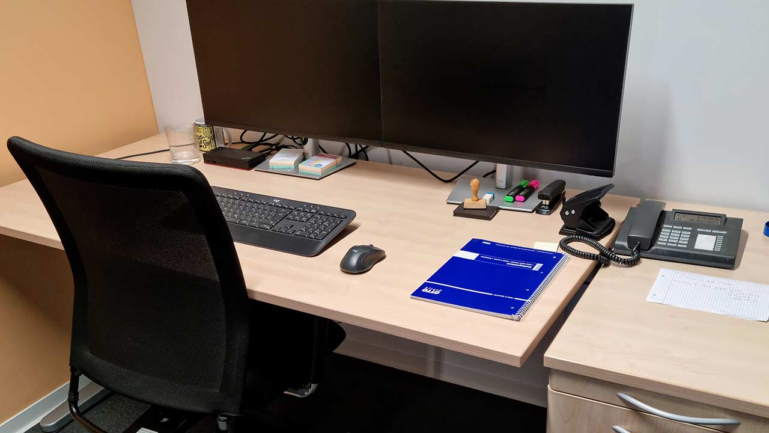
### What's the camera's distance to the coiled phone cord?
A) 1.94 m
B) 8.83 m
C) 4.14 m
A

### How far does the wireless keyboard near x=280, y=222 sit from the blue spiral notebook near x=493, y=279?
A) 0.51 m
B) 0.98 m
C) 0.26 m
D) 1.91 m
A

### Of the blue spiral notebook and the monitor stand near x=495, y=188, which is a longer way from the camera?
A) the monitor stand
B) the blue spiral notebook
A

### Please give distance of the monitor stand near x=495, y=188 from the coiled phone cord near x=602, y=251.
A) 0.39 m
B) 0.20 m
A

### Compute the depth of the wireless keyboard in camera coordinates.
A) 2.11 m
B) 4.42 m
A

